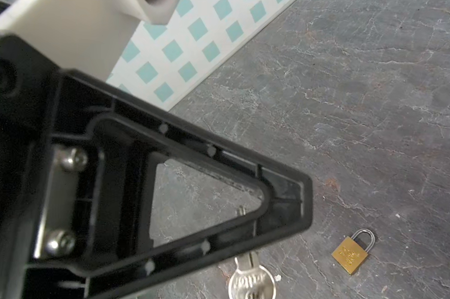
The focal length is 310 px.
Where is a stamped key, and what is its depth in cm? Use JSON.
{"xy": [251, 285], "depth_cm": 9.7}
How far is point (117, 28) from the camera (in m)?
0.124
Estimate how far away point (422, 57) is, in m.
0.375
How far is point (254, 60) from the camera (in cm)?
50.8
